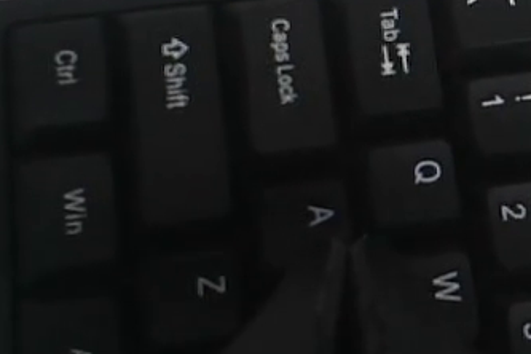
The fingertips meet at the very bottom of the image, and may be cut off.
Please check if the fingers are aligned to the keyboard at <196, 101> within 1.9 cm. No
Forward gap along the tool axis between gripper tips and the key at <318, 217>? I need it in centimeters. Roughly 1.6 cm ahead of the tips.
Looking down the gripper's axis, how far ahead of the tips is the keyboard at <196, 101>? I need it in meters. Estimated 0.026 m.
